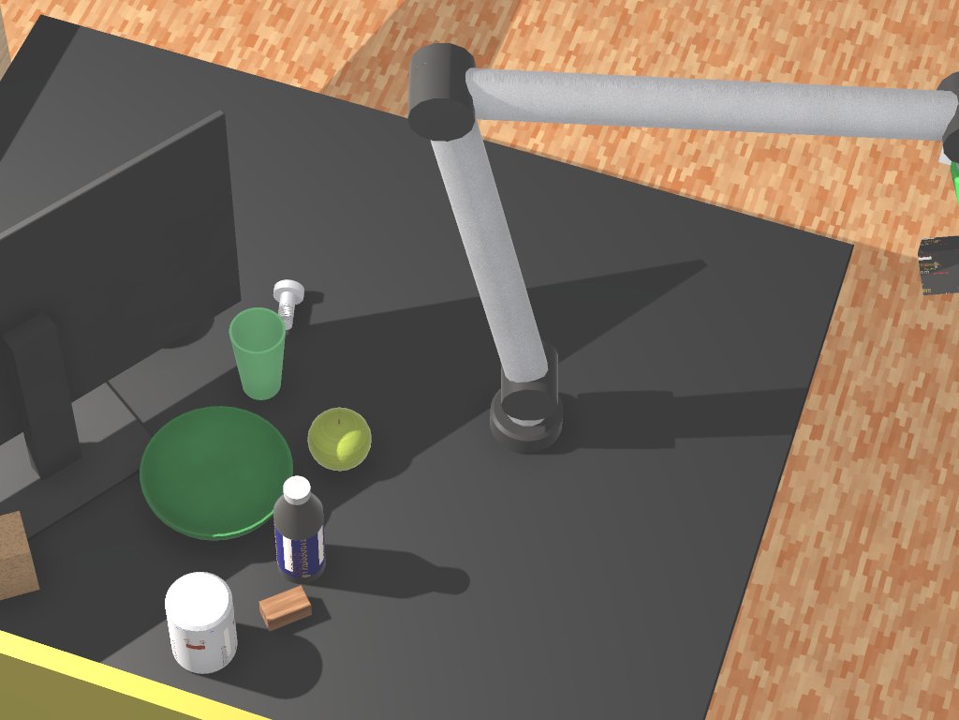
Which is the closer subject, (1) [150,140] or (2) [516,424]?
(2) [516,424]

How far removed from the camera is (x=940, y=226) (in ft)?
13.946

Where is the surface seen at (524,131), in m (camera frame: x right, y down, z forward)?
(0.083, -0.415, 4.344)

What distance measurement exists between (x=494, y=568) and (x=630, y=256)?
49.0 centimetres

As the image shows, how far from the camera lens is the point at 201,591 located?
262.8 cm

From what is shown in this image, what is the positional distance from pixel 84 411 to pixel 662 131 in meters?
1.753

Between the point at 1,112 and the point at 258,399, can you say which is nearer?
the point at 258,399

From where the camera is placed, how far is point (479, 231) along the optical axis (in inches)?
99.92

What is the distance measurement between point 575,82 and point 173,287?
0.622 m

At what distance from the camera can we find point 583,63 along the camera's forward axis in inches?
174.86

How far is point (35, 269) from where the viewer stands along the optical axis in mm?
2565

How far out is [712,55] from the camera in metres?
4.462

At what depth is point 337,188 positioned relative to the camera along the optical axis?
3.091 meters

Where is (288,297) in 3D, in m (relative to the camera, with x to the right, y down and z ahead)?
(-0.236, -0.077, 2.956)

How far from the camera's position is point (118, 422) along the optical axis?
2867 mm

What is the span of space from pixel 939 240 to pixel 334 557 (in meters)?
0.782

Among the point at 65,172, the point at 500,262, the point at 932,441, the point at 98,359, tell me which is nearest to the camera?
the point at 500,262
